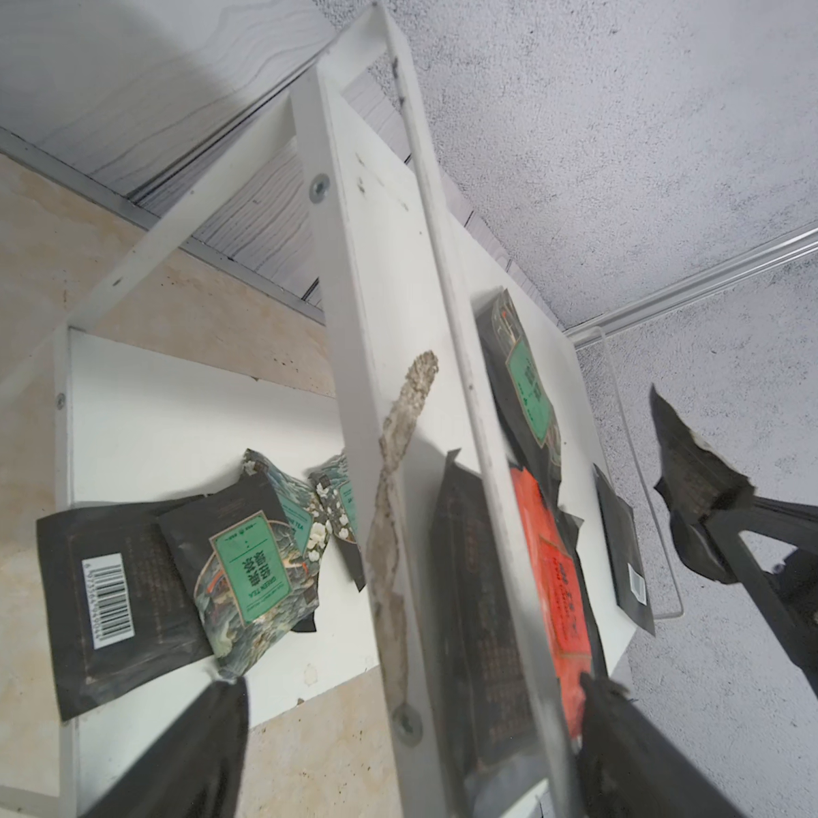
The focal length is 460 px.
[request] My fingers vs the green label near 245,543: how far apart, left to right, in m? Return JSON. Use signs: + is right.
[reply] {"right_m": -0.083}
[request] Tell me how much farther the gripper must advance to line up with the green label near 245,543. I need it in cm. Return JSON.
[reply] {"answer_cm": 13.8}
